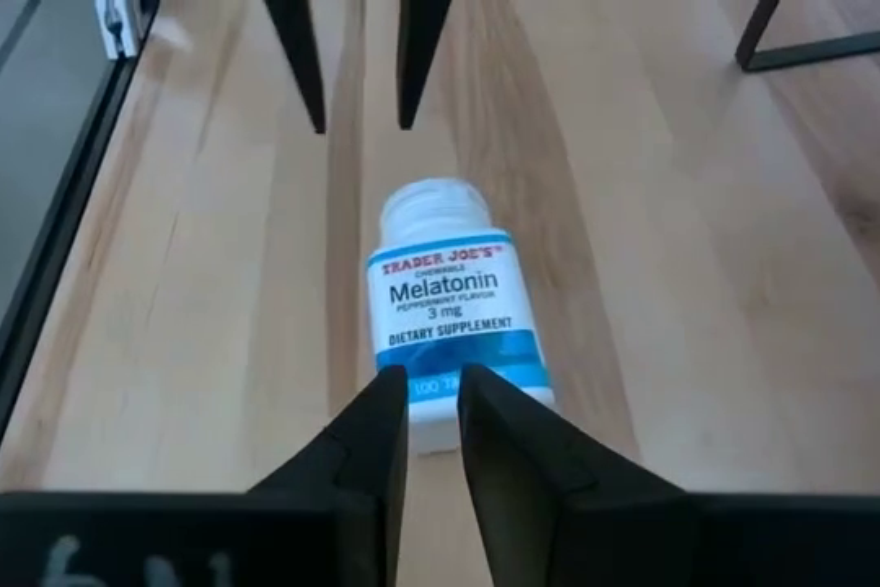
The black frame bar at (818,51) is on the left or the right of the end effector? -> right
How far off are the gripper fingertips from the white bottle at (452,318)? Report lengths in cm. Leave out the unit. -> 4.7
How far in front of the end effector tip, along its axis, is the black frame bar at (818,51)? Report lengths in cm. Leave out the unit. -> 16.0
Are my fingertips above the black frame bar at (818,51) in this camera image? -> no
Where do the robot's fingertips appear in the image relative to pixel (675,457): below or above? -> above
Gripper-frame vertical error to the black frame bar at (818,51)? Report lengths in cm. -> 7.7 up
